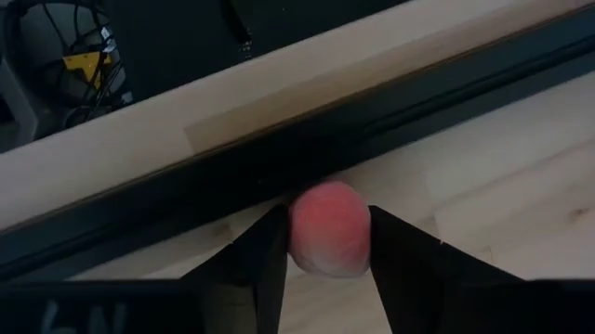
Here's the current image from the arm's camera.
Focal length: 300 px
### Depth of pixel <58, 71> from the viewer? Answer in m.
0.743m

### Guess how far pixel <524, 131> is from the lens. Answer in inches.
4.5in

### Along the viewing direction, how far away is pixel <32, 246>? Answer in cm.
8.8cm

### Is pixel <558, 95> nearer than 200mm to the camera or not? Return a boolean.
True

